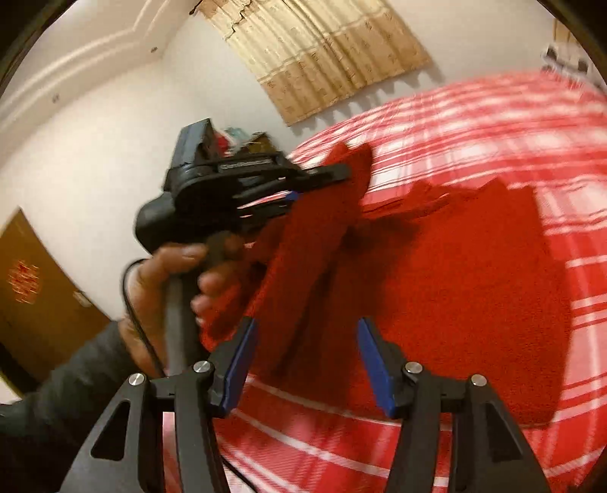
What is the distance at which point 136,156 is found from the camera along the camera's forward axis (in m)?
1.706

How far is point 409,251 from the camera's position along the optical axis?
22.3 cm

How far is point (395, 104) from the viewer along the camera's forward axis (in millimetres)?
843

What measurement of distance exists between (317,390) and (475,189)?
28.3 centimetres

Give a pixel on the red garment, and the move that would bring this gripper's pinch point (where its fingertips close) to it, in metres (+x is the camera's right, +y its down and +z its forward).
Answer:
(455, 288), offset (0.126, -0.015, 0.038)

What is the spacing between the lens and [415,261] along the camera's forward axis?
209 millimetres

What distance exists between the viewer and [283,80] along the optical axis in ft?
5.524

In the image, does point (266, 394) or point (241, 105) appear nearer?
point (266, 394)

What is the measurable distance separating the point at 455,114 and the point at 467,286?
1.788 ft

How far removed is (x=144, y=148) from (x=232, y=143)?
0.988m

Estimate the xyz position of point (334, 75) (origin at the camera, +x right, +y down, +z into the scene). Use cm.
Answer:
(23.9, -155.7, 147.9)

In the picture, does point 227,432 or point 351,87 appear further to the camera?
point 351,87

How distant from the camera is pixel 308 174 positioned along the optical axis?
0.536 feet

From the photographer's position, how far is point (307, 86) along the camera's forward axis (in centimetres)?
166.4

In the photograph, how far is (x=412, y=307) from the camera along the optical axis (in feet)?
0.586

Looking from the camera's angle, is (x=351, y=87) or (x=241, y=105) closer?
(x=351, y=87)

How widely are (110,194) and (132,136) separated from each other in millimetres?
685

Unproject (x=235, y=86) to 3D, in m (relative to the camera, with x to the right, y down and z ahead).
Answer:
(-0.757, -1.904, 1.914)
